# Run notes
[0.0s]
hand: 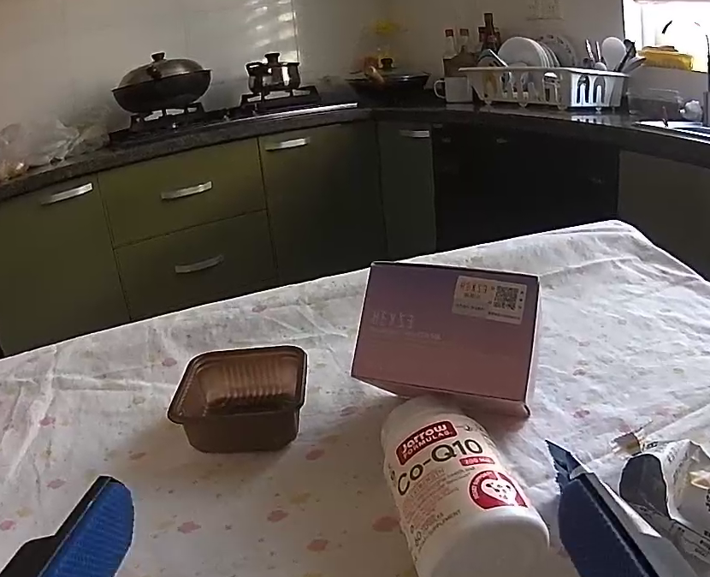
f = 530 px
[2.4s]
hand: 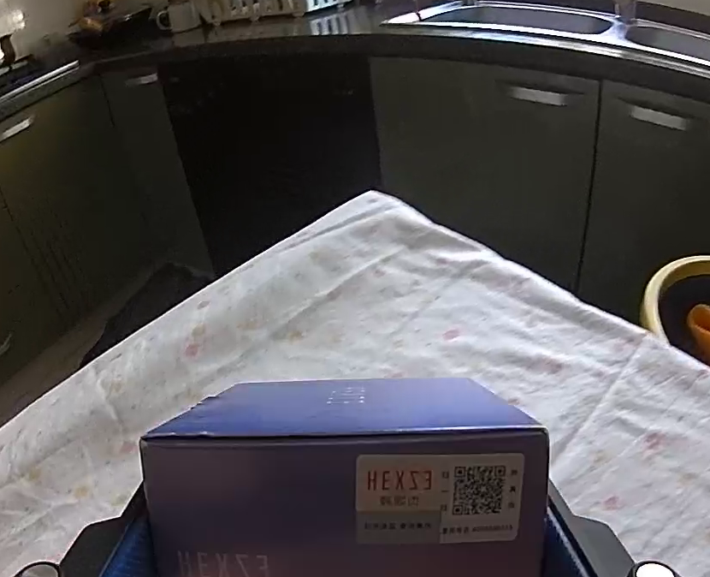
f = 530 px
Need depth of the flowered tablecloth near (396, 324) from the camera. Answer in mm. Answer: 343
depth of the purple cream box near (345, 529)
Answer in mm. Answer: 87
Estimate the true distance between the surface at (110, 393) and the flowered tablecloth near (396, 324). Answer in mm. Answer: 185
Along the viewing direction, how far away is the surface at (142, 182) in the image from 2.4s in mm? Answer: 1451
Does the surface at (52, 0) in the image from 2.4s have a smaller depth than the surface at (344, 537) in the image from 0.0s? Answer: no
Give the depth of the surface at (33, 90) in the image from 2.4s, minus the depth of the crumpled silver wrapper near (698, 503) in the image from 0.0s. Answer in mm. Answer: 953
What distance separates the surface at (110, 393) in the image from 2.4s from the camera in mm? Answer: 285
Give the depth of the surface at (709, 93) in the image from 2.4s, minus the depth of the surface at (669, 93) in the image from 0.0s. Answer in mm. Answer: -606
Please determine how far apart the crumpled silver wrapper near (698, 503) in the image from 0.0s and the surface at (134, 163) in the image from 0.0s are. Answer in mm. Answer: 1402
